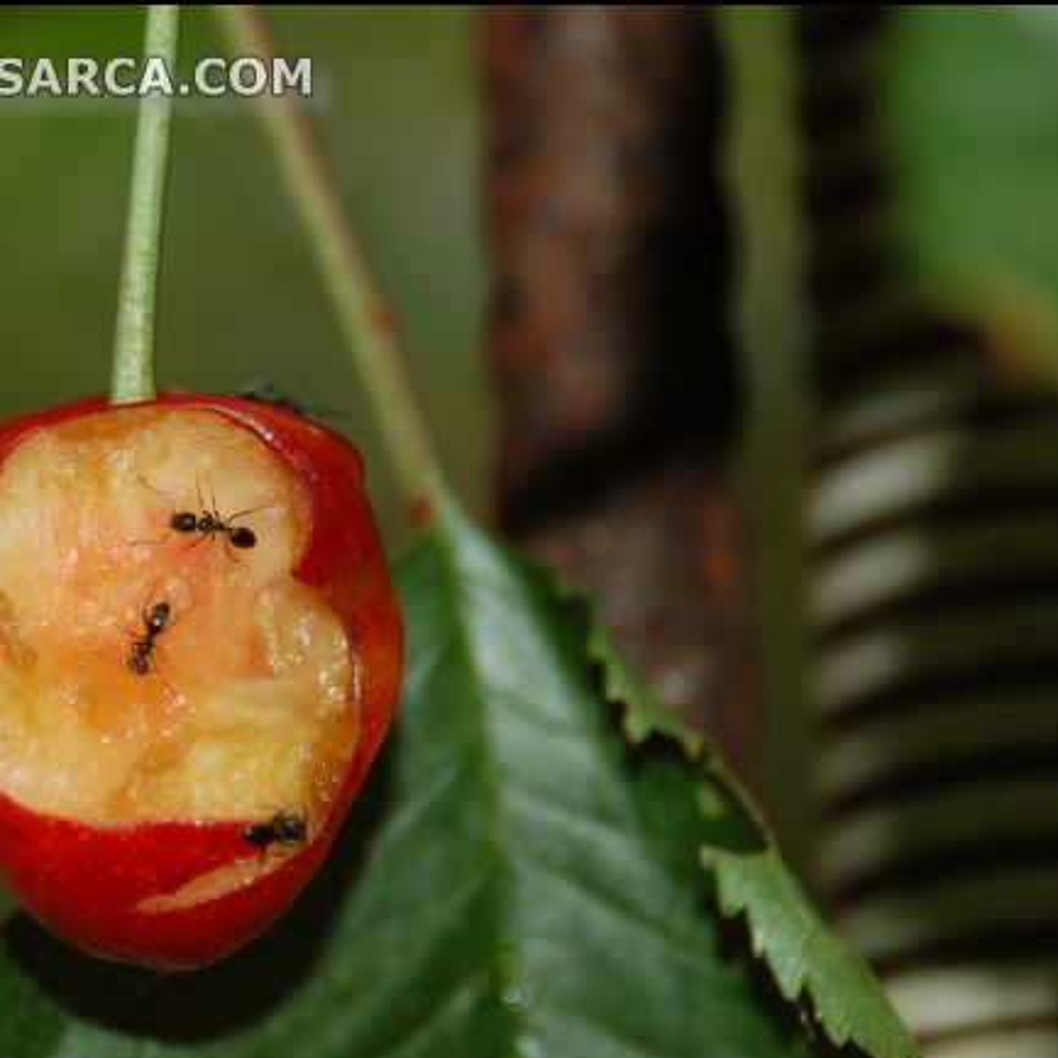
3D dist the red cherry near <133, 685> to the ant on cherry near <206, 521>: 0.8 cm.
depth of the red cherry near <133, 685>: 12.8 cm.
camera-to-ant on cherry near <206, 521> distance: 12.7 cm.
